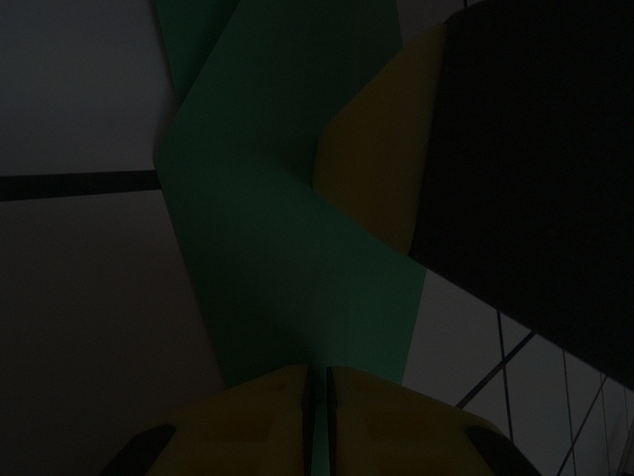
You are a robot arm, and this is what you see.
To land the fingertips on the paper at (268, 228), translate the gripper one centimetre left, three centimetres up and two centimetres forward.
